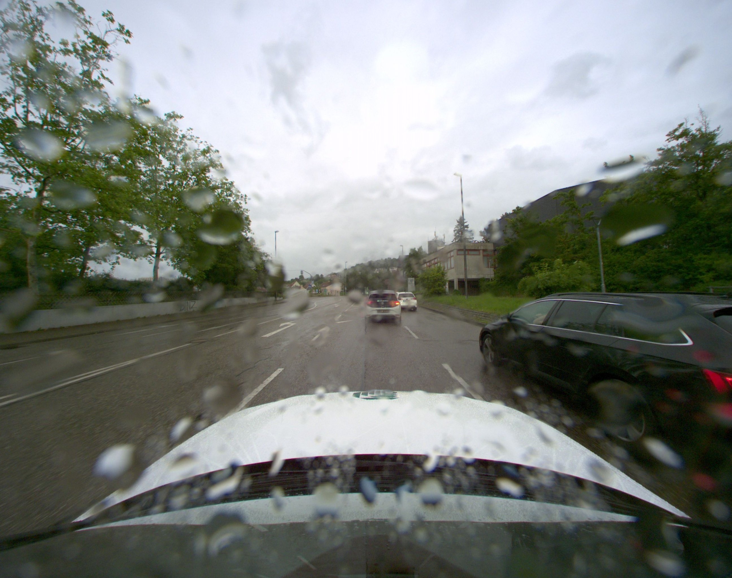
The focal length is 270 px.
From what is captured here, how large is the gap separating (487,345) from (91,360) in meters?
9.17

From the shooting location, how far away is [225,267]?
2499 cm

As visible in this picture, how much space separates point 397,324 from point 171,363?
8266 millimetres

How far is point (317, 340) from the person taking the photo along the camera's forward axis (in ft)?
27.5

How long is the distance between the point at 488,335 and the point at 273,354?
16.2ft

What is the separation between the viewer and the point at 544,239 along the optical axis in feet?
77.9

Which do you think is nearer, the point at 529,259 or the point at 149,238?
the point at 149,238

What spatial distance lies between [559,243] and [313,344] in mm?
22880

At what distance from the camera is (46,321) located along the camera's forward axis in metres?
12.2

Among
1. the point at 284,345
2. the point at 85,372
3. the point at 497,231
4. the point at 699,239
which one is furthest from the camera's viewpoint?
the point at 497,231

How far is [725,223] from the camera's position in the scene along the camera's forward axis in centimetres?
1544

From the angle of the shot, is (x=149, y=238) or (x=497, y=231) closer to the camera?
(x=149, y=238)

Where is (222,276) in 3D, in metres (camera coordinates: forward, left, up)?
(26.98, 14.65, 1.10)

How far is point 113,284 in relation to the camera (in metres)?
19.6

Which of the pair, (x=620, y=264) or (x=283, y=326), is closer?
(x=283, y=326)

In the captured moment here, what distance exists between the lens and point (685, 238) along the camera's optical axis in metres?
15.4

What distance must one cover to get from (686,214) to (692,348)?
66.0 ft

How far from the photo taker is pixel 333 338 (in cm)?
876

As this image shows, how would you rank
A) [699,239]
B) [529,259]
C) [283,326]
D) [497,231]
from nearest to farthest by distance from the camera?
1. [283,326]
2. [699,239]
3. [529,259]
4. [497,231]

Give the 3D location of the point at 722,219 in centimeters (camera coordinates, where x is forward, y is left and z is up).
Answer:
(1502, -1926, 369)

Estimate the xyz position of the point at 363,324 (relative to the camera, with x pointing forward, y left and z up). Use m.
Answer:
(12.29, 0.34, -1.62)

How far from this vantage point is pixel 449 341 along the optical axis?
318 inches

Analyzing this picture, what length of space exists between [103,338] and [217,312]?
1085cm
